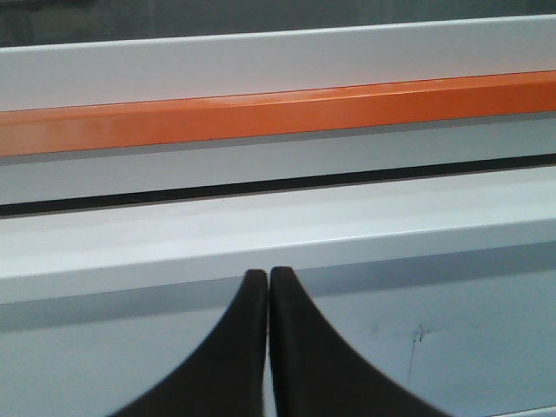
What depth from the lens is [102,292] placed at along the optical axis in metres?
0.26

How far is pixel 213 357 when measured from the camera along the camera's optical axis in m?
0.07

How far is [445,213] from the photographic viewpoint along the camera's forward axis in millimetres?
278

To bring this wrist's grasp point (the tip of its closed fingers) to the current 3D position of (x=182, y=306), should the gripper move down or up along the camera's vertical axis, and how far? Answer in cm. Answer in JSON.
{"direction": "down", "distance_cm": 4.5}

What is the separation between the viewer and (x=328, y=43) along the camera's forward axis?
268mm

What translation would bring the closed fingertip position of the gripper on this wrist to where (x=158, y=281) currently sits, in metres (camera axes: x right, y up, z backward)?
(-0.066, -0.025, -0.136)

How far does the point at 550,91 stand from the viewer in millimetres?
280

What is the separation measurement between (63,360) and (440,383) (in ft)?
0.92

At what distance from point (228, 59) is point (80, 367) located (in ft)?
0.73

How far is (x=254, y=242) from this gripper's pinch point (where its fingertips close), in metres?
0.14

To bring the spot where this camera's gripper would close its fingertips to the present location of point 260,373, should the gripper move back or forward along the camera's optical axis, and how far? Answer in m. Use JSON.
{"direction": "back", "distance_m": 0.052}

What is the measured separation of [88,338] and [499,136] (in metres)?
0.31

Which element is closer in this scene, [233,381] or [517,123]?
[233,381]

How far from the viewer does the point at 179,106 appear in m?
0.26

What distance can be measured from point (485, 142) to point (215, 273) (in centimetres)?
21.3

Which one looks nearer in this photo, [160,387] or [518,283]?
[160,387]

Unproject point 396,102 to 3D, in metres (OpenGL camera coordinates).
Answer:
(0.080, 0.055, -0.269)

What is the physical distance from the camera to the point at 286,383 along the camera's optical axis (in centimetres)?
6.9

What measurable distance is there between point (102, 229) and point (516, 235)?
26.4 centimetres

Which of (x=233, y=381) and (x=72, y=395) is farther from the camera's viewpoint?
(x=72, y=395)

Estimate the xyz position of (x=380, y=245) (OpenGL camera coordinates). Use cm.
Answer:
(6.9, -3.5, -26.7)

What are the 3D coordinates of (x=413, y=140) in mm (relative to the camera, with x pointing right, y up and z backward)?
(102, 34, -301)

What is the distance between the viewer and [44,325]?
267 millimetres

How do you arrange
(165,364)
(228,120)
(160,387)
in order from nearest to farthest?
(160,387) < (228,120) < (165,364)

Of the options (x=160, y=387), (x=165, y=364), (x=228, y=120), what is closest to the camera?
(x=160, y=387)

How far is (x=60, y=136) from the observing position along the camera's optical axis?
252 millimetres

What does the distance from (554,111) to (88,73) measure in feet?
1.01
